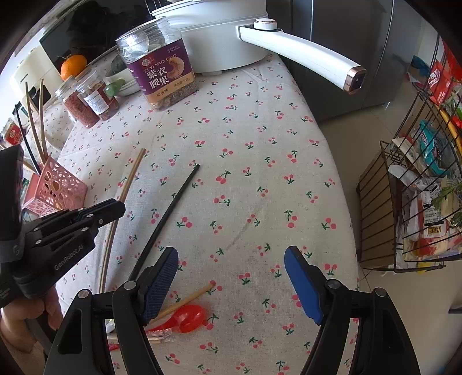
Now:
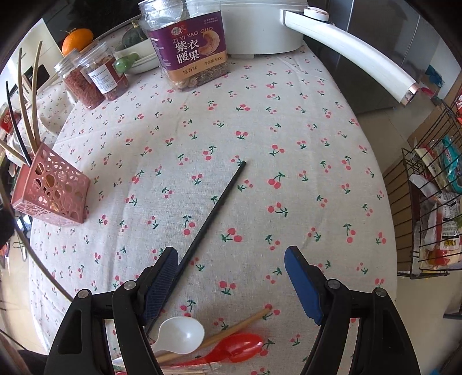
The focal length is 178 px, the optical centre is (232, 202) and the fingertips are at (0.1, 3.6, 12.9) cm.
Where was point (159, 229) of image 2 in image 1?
[134, 221]
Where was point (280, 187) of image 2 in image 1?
[225, 182]
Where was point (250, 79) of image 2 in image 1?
[214, 94]
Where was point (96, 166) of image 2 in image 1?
[92, 176]
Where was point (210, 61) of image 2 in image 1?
[179, 82]
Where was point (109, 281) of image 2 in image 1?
[98, 264]
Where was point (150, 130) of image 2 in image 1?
[132, 145]
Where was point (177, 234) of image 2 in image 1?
[146, 223]
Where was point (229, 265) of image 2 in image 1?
[182, 246]
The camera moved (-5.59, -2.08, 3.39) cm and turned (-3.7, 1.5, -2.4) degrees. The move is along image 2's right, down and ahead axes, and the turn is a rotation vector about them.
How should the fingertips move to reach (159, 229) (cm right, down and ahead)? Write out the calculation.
Same point in image 1: (134, 221)
Lens distortion: too large to triangulate
Depth ≈ 15.8 cm
Right of the camera ≈ -6.9 cm
Down from the camera ≈ 2.6 cm
From the fingertips = (right, down, depth) - fingertips = (-6.9, 2.6, 15.8) - (0.1, 3.6, 12.9) = (-7.0, -1.0, 2.9) cm
If I closed now, would that point be between the fingertips? no
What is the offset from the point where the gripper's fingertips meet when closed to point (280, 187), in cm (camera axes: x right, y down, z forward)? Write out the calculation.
Same point in image 1: (225, 182)
Lens distortion: small
Without the rotation = (225, 182) rotated by (3.7, -1.5, 2.4) degrees = (221, 170)
Parallax in x = 221 - 280 = -59 px
Pixels from centre = 221 - 232 = -11 px
Depth = (focal length · move right - pixels from centre · move ahead) / parallax = (178 · (-5.59) - (-11) · 3.39) / (-59) = (-995.02 - (-37.29)) / (-59) = -957.73 / (-59) = 16.2 cm
Right of the camera ≈ 4.5 cm
Down from the camera ≈ -1.5 cm
From the fingertips = (right, down, depth) - fingertips = (4.5, -1.5, 16.2) - (0.1, 3.6, 12.9) = (4.4, -5.1, 3.3) cm
If I closed now, would that point be between the fingertips? no
